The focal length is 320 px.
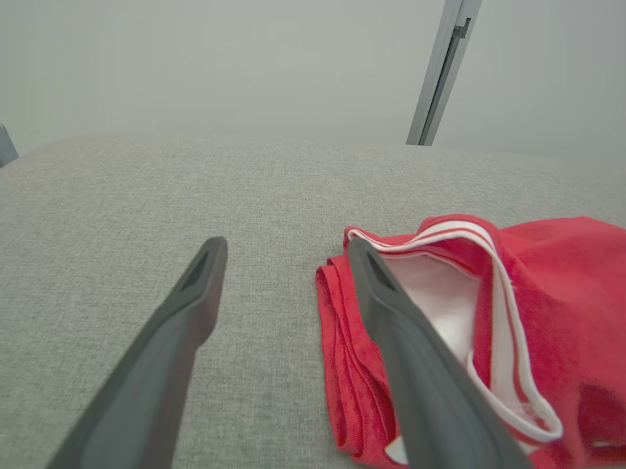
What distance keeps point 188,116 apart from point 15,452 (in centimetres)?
68.8

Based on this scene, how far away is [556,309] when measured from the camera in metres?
0.131

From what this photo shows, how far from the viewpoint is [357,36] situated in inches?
23.94

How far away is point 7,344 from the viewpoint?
161 millimetres

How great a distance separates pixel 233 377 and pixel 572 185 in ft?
1.300

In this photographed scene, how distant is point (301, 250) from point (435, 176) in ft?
0.624

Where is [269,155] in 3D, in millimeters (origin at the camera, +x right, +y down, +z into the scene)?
(-51, -92, 370)

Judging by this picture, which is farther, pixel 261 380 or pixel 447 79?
pixel 447 79

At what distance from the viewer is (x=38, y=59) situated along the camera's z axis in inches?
24.21

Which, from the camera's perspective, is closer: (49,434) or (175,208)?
(49,434)

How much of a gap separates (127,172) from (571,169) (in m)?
0.506

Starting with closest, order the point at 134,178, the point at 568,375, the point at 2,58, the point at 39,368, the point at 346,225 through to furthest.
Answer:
the point at 568,375
the point at 39,368
the point at 346,225
the point at 134,178
the point at 2,58

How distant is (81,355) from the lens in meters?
0.160

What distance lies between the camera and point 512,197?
0.318m

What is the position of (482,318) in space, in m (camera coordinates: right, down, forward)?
(0.075, 0.037, 0.146)

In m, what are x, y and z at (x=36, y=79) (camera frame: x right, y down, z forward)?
(-0.602, -0.338, 0.641)

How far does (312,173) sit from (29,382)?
0.268 metres

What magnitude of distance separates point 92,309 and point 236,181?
16.7 cm

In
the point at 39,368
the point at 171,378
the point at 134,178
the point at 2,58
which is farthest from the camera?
the point at 2,58

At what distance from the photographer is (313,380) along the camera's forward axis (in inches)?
6.39

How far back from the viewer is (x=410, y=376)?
6.6cm

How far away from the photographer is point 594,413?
4.99 inches

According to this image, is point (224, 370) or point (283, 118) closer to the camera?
point (224, 370)
